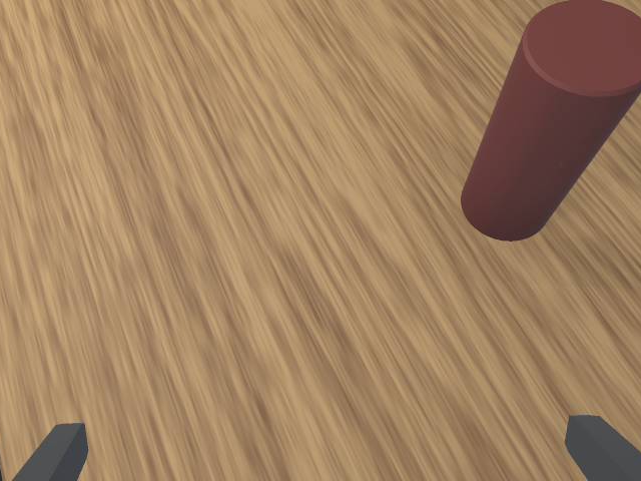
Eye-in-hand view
Which way and how far, horizontally and vertically, to line the fingers up with the cylinder at pixel (556, 112)?
A: right 2.5 inches / down 2.6 inches
B: left 2.5 inches / up 2.6 inches
C: left 2.5 inches / down 2.6 inches
D: right 2.5 inches / up 2.6 inches
D
How much up or down, in end-effector terms, separates the jaws' aim from the point at (287, 81)?
A: down 2.7 inches
B: up 2.7 inches
B
how much distance between gripper fingers and the point at (250, 107)
A: 6.7 inches
B: 12.7 inches
C: 24.0 inches
D: 45.4 inches
A
vertical offset of the point at (602, 109) from the tool axis in the gripper's own frame?
A: up 2.6 inches
B: down 2.6 inches
A
How much reach is still needed along the approach axis to get level with the cylinder at pixel (556, 112)?
A: 6.4 inches
B: 3.4 inches
C: 11.8 inches
D: 1.9 inches
D
The gripper needs to line up with the point at (602, 109); what side-to-side move does that take?
A: left 2.9 inches
B: right 2.9 inches
B
